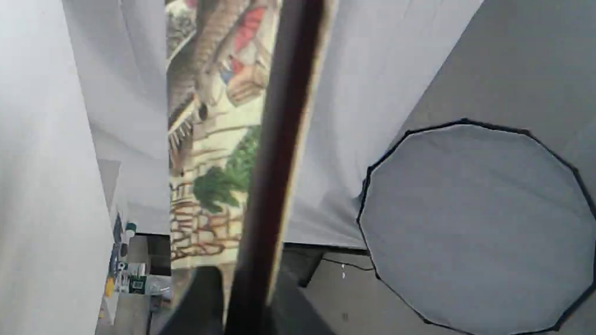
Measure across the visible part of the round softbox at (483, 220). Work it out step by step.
True size ≈ 79.3 cm
Opposite edges: (463, 331), (501, 127)
Size in pixels = √((501 − 463)² + (331 − 127)²) = 208 px
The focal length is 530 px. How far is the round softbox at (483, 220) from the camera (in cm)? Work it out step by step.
Distance = focal length × true size ÷ size in pixels = 530 × 79.3 ÷ 208 = 202.1 cm
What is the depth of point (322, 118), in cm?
170.5
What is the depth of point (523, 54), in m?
1.76
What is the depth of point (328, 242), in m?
2.35
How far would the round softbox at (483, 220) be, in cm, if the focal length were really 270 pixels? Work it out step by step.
Distance = focal length × true size ÷ size in pixels = 270 × 79.3 ÷ 208 = 102.9 cm
